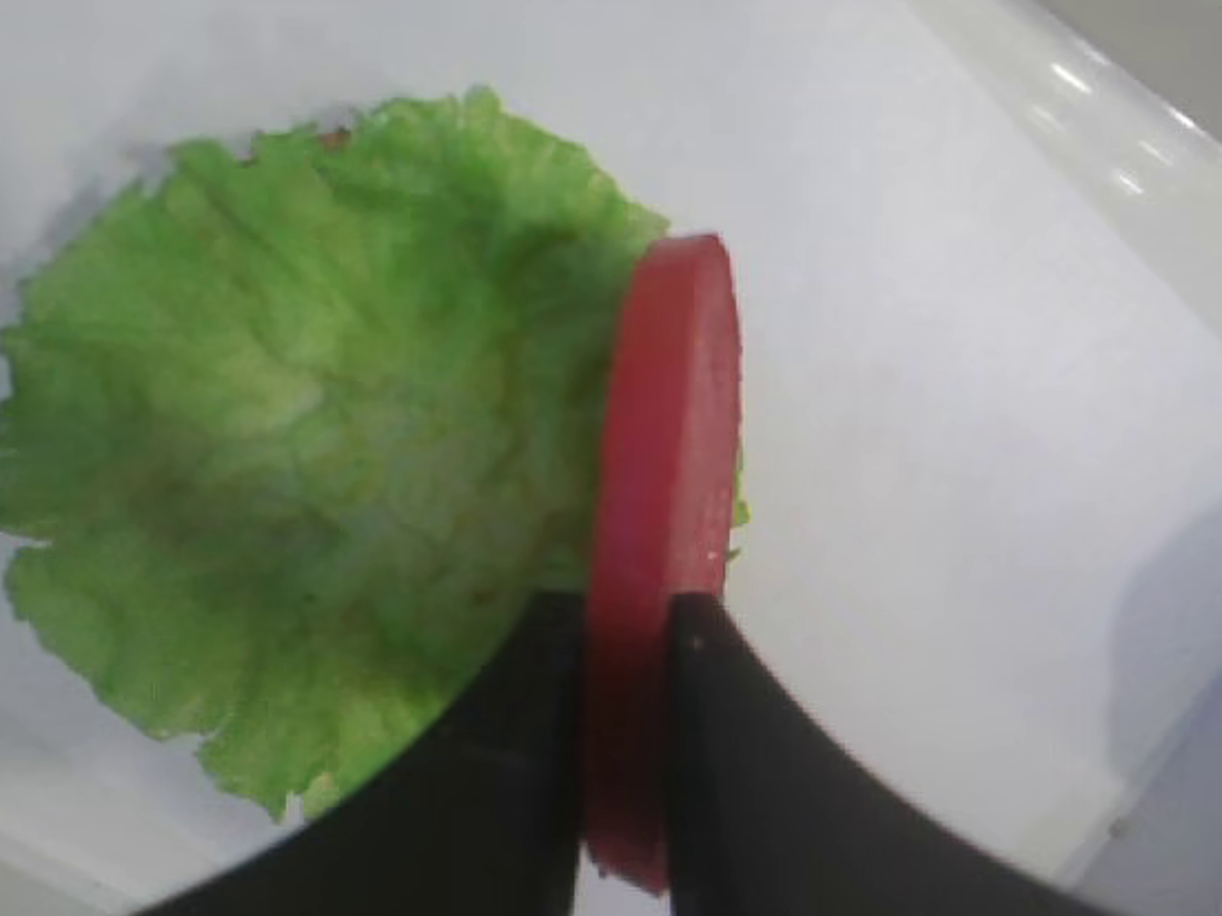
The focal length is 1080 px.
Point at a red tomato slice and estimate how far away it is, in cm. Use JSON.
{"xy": [664, 489], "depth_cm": 10.6}
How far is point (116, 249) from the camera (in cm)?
16.1
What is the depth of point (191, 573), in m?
0.175
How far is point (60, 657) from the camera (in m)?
0.176
